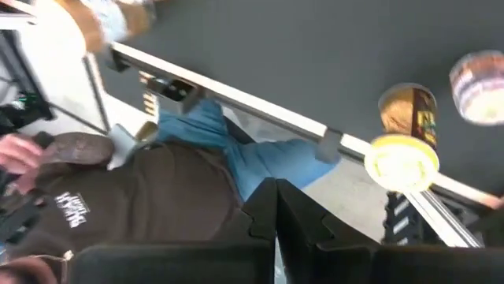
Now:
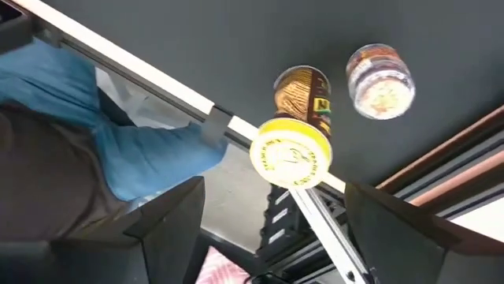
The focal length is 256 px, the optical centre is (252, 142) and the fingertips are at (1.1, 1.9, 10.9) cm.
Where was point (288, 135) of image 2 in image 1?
[397, 148]
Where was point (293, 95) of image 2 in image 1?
[397, 113]
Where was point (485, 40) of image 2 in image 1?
out of view
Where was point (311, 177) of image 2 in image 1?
[421, 181]
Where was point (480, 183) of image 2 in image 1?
out of view
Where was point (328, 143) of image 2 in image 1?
[434, 152]
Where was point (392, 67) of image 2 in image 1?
[497, 75]
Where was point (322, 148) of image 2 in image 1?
[429, 157]
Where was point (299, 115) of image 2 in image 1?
[404, 130]
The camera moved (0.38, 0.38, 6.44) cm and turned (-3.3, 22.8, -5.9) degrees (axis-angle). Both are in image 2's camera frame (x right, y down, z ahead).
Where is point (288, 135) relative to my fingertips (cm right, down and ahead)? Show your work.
In image 1: (397, 148)
Lens distortion: small
Corrected for the turn = (397, 148) rotated by (3.3, -22.8, 5.9) degrees = (282, 141)
Shift in x = 282 - 288 = -6 px, too small to triangulate
Depth ≈ 14.9 cm
Right of the camera = (x - centre x) * depth / focal length = (288 - 252) * 14.9 / 256 = 2.1 cm
Down from the camera = (y - centre y) * depth / focal length = (135 - 142) * 14.9 / 256 = -0.4 cm
Offset = (right, down, depth) - fingertips = (2.1, -0.4, 14.9) - (1.1, 1.9, 10.9) = (1.0, -2.3, 4.0) cm
Between the fingers? no
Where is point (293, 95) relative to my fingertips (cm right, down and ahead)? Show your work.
In image 1: (397, 113)
Lens distortion: small
Corrected for the turn = (397, 113) rotated by (3.3, -22.8, 5.9) degrees = (285, 111)
Shift in y = 111 - 95 = 16 px
Pixels from centre = 111 - 142 = -31 px
Depth = (focal length * move down - pixels from centre * move ahead) / shift = (256 * 0.38 - (-31) * 6.44) / 16 = (97.28 - (-199.64)) / 16 = 296.92 / 16 = 18.6 cm
Right of the camera = (x - centre x) * depth / focal length = (293 - 252) * 18.6 / 256 = 3.0 cm
Down from the camera = (y - centre y) * depth / focal length = (95 - 142) * 18.6 / 256 = -3.4 cm
Offset = (right, down, depth) - fingertips = (3.0, -3.4, 18.6) - (1.1, 1.9, 10.9) = (1.9, -5.3, 7.7) cm
Between the fingers? no
